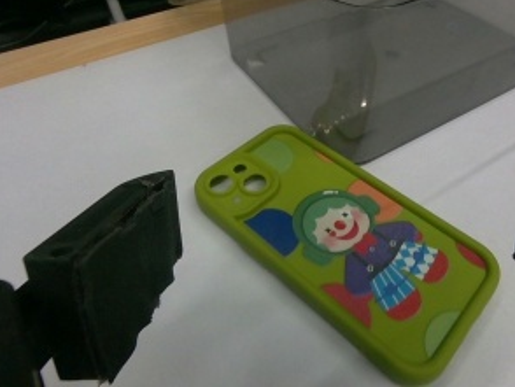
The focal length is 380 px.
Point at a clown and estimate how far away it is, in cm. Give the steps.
Location: (384, 251)
Edge pixels: (305, 201), (419, 300)
Apparent size = √((419 - 305)² + (300 - 201)²) = 151 px
Physical size ≈ 7.3 cm
Depth = focal length · physical size / apparent size = 380 · 7.3 / 151 = 18.4 cm
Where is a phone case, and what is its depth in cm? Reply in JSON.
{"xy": [391, 274], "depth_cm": 17.3}
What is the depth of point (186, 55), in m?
0.31
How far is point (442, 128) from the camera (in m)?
0.25
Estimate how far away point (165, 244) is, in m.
0.08
